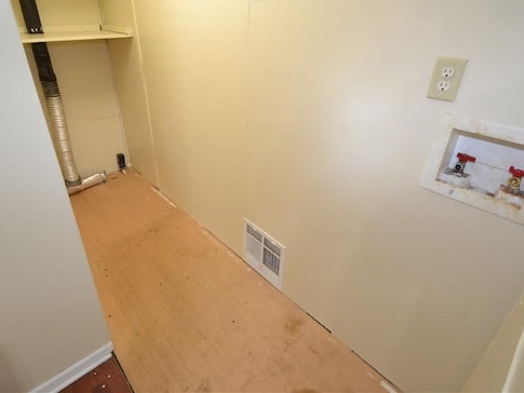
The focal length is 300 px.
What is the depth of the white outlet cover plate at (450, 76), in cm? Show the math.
Endpoints: (453, 57), (440, 100)
Actual size ≈ 13.0 cm
Apparent size = √((453 - 440)² + (100 - 57)²) = 45 px
Depth = focal length × actual size / apparent size = 300 × 13.0 / 45 = 86.7 cm
